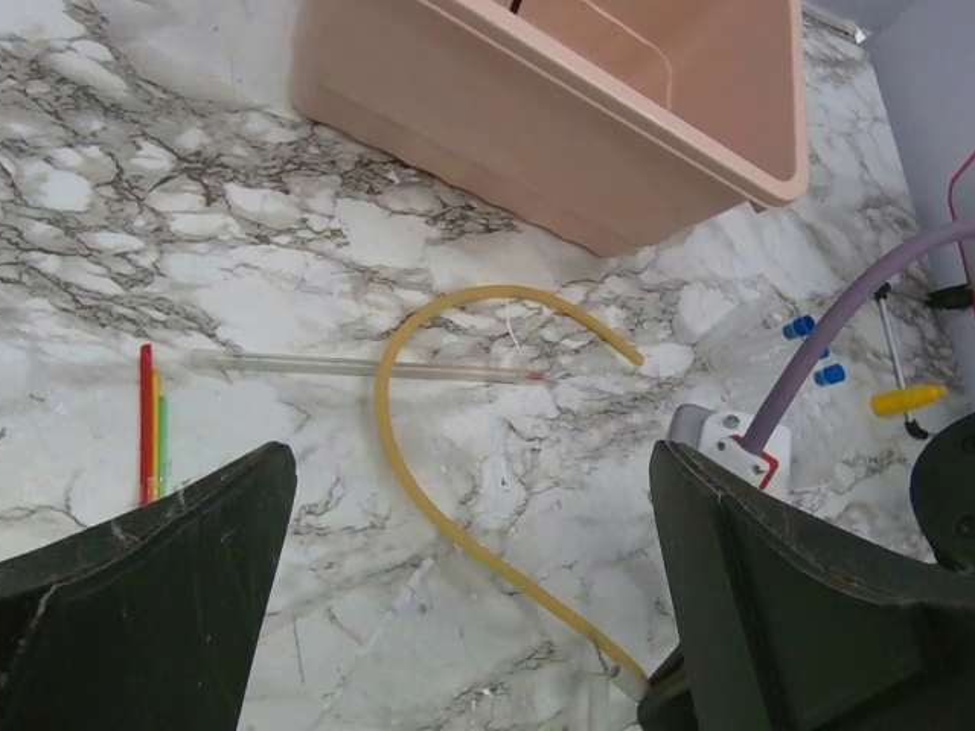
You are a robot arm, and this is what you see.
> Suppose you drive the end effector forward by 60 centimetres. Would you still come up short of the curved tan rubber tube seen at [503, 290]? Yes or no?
No.
